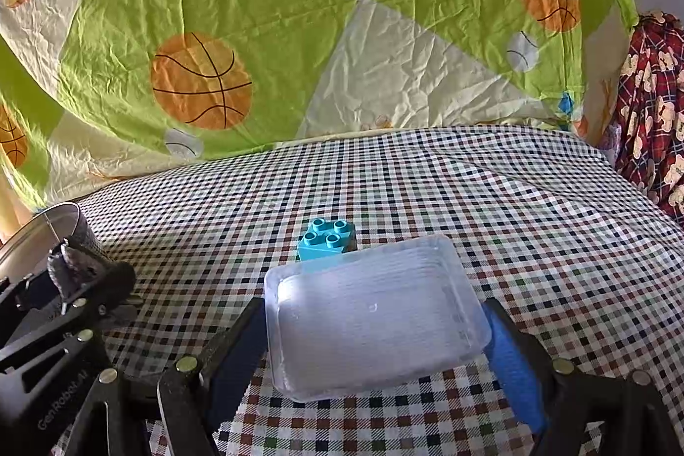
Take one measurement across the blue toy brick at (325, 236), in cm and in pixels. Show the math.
Real size ≈ 3.8 cm
Edge pixels: (298, 241), (354, 231)
Apparent size = √((354 − 298)² + (241 − 231)²) = 57 px
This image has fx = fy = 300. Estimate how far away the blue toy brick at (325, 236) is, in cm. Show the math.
Distance = focal length × real size ÷ apparent size = 300 × 3.8 ÷ 57 = 20.0 cm
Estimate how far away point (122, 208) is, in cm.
33.7
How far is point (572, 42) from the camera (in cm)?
36.2
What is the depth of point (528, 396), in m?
0.065
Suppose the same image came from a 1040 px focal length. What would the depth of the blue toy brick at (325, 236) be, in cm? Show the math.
Distance = focal length × real size ÷ apparent size = 1040 × 3.8 ÷ 57 = 69.3 cm
